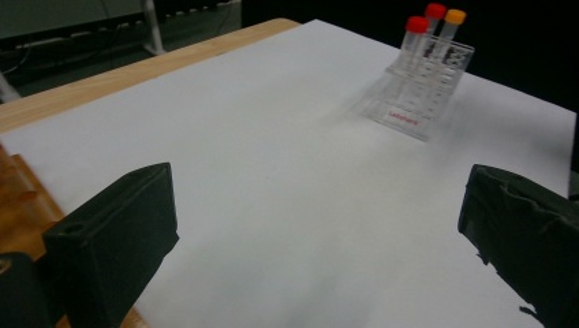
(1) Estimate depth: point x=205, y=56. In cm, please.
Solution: Somewhere near 52.2cm.
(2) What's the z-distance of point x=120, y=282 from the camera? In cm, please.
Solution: The camera is 6.6cm from point x=120, y=282.
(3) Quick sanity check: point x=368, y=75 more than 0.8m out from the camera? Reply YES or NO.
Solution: NO
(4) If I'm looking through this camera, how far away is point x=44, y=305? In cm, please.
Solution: Roughly 5.2cm.
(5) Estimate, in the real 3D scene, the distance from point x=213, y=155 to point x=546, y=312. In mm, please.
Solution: About 292mm.
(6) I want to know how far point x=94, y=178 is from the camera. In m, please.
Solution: 0.279m, roughly.
